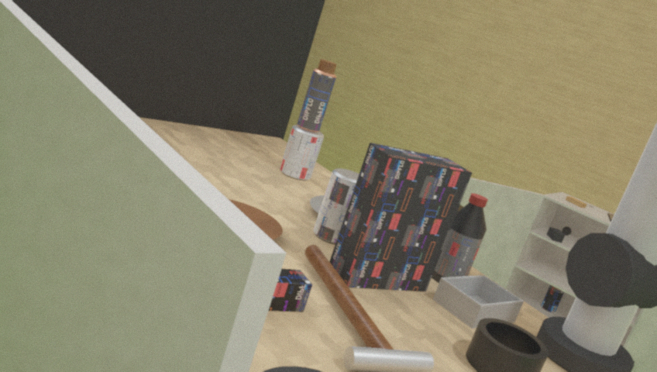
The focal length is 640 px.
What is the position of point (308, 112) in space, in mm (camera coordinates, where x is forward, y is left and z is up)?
(1400, 43, 161)

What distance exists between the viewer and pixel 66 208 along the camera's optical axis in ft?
1.909

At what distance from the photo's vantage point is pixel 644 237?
0.878 metres

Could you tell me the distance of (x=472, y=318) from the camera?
0.958 m

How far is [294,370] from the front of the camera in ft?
2.227

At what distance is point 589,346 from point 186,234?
0.735m

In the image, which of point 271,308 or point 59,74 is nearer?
point 59,74

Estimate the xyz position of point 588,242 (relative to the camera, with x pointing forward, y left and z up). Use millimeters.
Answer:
(920, -375, -81)

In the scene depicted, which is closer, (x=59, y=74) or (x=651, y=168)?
(x=59, y=74)

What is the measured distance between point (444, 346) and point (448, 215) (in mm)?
212

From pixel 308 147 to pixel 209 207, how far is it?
103.4 centimetres

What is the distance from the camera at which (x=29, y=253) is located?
66.6 centimetres

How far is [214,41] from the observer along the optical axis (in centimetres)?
154.8

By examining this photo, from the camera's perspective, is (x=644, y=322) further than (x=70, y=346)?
Yes

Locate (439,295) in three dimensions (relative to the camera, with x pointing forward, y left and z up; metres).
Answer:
(1.007, -0.176, -0.173)

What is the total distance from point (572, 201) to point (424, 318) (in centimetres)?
195.2

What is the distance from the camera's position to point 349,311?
33.32 inches

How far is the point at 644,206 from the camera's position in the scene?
87.5cm

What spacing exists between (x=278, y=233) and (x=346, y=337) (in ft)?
0.889

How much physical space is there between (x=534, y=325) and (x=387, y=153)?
39.5cm

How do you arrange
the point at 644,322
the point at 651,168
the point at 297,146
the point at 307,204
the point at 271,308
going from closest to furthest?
1. the point at 271,308
2. the point at 651,168
3. the point at 307,204
4. the point at 297,146
5. the point at 644,322

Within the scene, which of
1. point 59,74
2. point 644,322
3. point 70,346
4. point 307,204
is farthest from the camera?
point 644,322

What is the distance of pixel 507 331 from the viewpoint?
35.06 inches
